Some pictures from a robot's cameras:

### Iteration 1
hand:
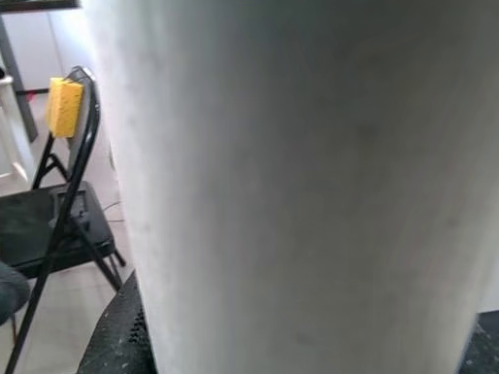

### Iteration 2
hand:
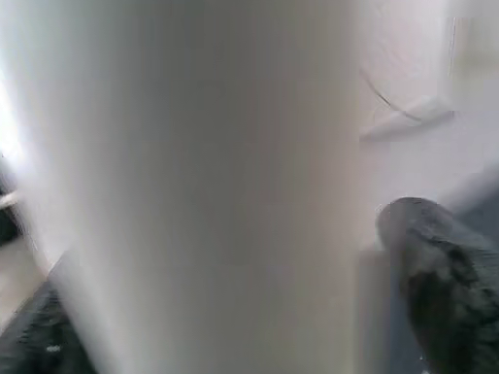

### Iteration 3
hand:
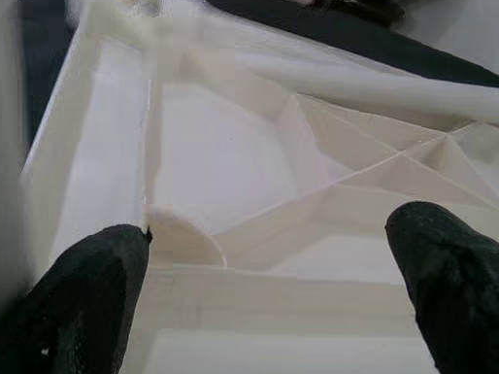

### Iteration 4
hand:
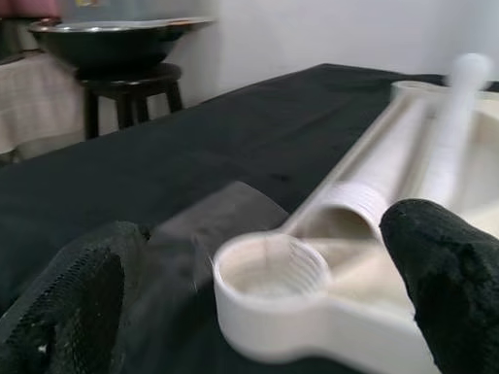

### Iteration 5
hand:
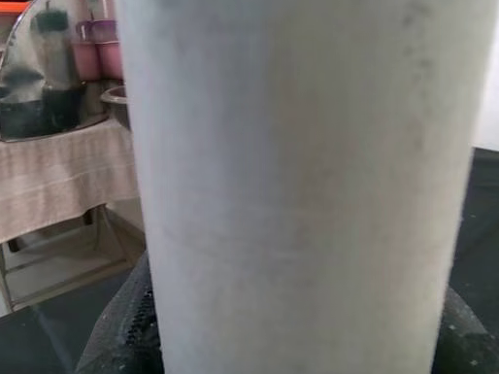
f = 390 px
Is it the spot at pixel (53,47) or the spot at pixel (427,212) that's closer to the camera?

The spot at pixel (427,212)

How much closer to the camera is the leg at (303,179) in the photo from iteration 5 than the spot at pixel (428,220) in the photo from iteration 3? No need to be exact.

4 cm

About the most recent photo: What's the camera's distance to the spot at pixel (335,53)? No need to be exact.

5 cm

